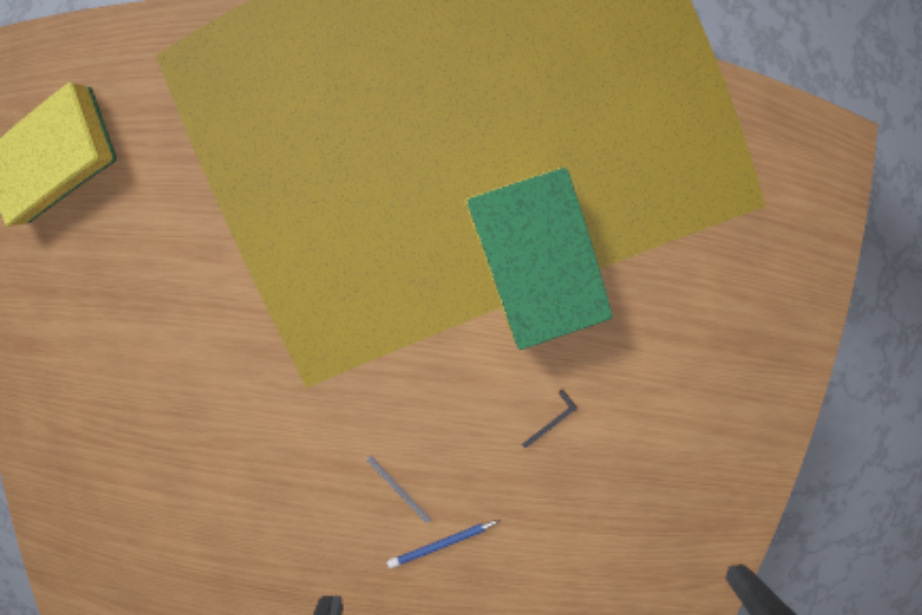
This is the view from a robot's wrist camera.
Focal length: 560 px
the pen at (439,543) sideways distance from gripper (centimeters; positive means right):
-1.7
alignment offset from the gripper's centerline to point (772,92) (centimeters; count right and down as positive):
22.0, -18.4
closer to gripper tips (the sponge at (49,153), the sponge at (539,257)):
sponge at (539,257)
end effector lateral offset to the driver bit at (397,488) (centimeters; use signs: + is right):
-4.9
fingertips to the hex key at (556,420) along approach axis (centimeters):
26.1
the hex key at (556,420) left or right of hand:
right
